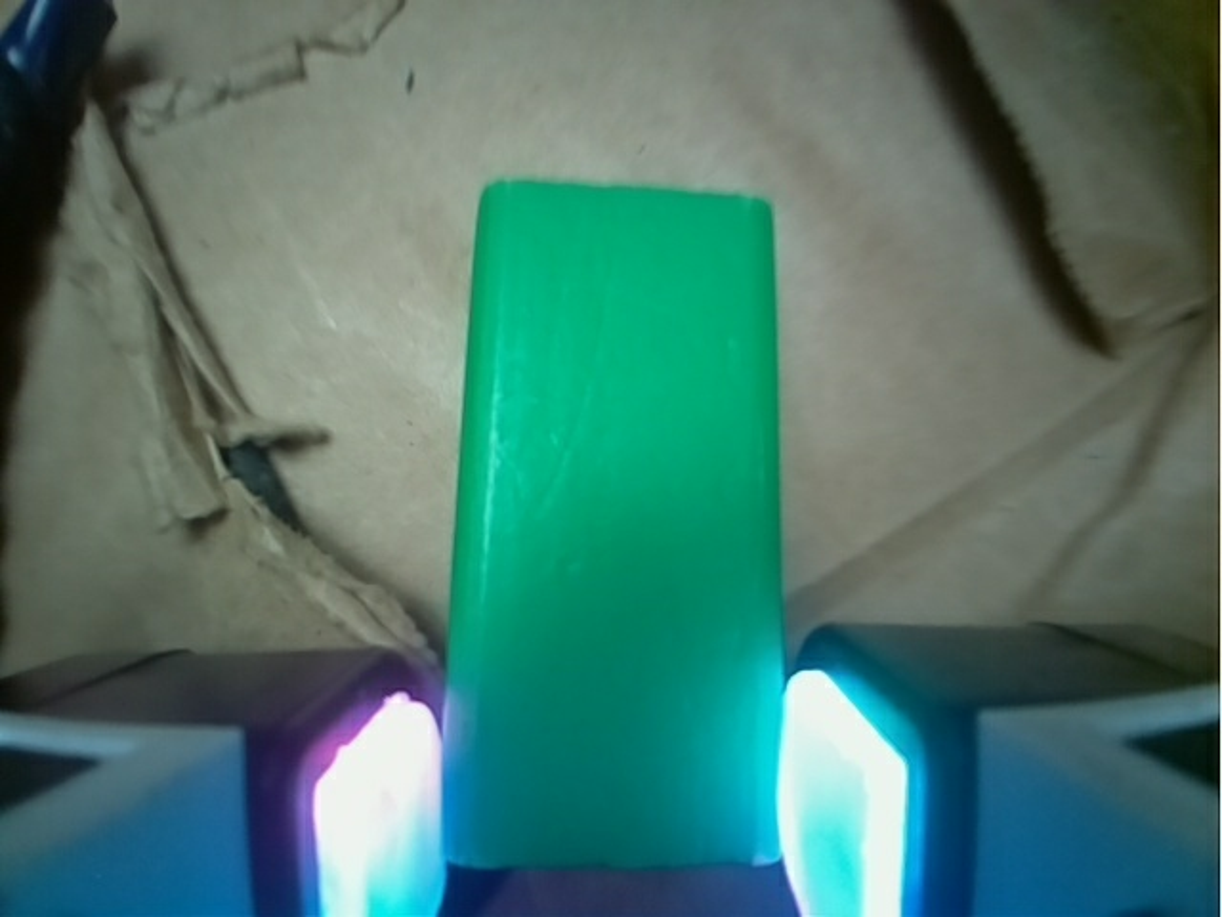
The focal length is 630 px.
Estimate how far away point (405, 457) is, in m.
0.074
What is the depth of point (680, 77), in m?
0.081
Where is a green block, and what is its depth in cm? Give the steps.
Location: (617, 644)
Opposite edges: (609, 866), (629, 188)
Size in pixels = √((629 − 609)² + (866 − 188)²) = 678 px
True size ≈ 6.4 cm
Distance from the camera = focal length × true size / size in pixels = 630 × 6.4 / 678 = 5.9 cm
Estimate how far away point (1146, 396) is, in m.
0.082
